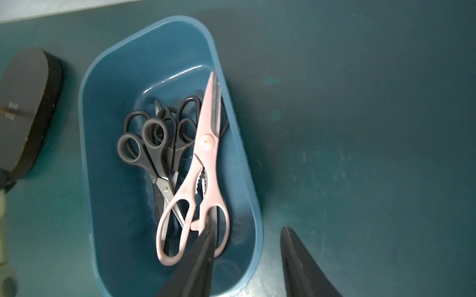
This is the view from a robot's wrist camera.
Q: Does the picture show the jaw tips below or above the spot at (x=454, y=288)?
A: above
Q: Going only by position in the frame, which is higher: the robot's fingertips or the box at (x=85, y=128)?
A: the box at (x=85, y=128)
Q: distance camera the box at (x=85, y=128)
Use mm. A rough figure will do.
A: 180
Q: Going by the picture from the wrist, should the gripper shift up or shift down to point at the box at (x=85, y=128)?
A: up
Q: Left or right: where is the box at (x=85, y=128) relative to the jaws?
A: left
